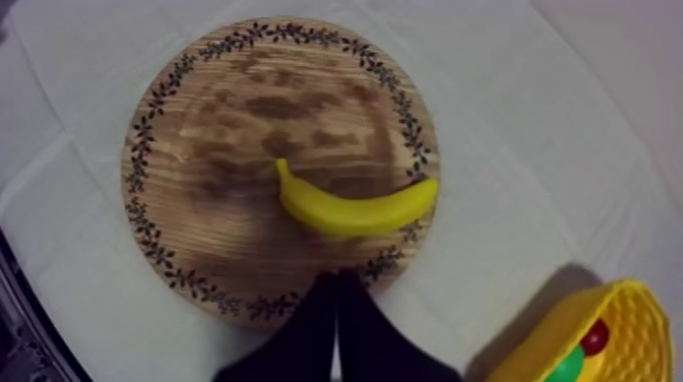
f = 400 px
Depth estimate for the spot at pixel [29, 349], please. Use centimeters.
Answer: Approximately 28.5 centimeters.
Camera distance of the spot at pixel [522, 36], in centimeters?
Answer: Roughly 42.5 centimeters from the viewpoint.
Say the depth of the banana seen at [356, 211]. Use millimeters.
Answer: I'd estimate 323 millimeters.
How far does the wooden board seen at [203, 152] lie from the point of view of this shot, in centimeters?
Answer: Estimated at 34.8 centimeters.
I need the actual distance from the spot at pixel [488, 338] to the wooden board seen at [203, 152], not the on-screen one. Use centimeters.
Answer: Close to 33.2 centimeters.
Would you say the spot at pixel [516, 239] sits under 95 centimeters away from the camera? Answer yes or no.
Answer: Yes.
